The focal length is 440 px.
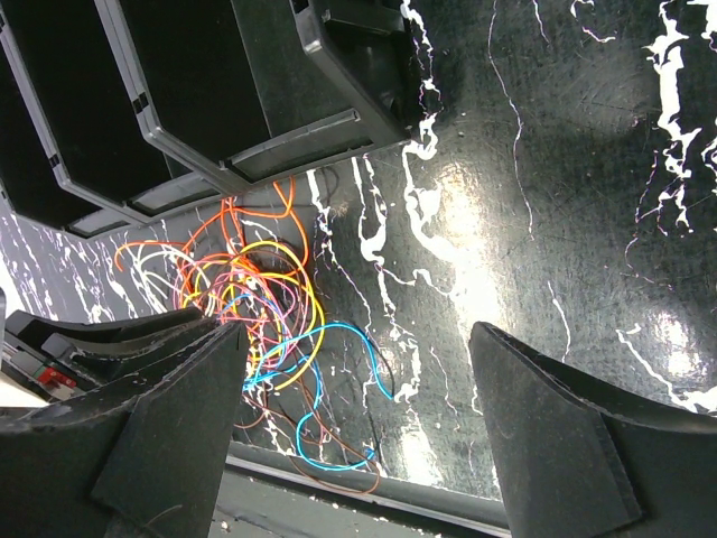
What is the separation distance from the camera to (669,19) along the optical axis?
0.539ft

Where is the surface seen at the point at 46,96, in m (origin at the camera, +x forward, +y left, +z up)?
(0.284, 0.208, 0.116)

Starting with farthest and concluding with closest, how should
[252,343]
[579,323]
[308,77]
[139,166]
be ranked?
[252,343] → [139,166] → [308,77] → [579,323]

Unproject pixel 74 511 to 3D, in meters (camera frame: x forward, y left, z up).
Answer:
(0.063, 0.042, -0.035)

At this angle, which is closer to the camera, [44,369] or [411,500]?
[44,369]

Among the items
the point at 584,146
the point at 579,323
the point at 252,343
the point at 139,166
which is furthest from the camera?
the point at 252,343

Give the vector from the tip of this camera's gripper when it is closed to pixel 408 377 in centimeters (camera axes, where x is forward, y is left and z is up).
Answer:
(14.1, -3.2, -4.9)

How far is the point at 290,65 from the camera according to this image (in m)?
0.259

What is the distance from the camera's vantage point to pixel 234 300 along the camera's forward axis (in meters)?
0.361

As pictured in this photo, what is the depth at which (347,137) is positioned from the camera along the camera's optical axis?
0.692 feet

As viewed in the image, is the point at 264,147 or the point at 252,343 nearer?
the point at 264,147

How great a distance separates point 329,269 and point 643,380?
0.189 m

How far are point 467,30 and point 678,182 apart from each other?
114 millimetres

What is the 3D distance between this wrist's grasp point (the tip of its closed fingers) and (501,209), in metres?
0.115

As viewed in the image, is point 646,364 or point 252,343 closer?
point 646,364

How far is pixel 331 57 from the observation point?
16.5cm

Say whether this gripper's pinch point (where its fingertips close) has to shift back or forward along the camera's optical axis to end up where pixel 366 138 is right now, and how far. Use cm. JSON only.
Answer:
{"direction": "forward", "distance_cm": 6.1}

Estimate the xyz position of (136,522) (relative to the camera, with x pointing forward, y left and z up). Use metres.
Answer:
(0.077, 0.040, -0.044)

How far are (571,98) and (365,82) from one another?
9.0cm

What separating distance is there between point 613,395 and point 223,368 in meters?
0.096

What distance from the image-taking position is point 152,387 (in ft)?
0.293

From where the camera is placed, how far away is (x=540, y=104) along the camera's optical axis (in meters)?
0.197

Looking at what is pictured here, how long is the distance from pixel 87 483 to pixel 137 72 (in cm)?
21.6

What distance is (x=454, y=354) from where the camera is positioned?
0.265 m

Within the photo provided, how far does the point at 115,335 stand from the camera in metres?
0.281

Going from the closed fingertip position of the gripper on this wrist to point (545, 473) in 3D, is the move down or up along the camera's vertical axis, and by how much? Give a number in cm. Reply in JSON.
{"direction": "down", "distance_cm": 2.2}

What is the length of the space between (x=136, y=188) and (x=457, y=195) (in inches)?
9.47
